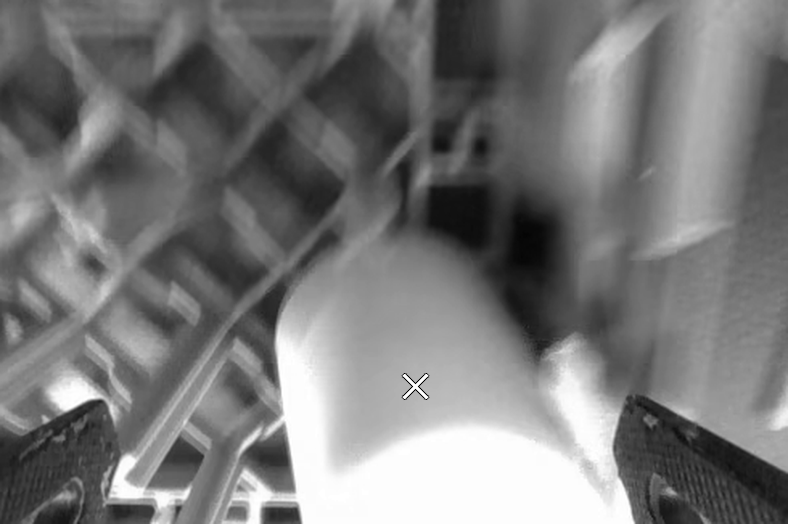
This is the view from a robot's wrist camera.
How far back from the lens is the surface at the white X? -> ~110 mm
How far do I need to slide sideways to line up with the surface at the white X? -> right: 10 mm
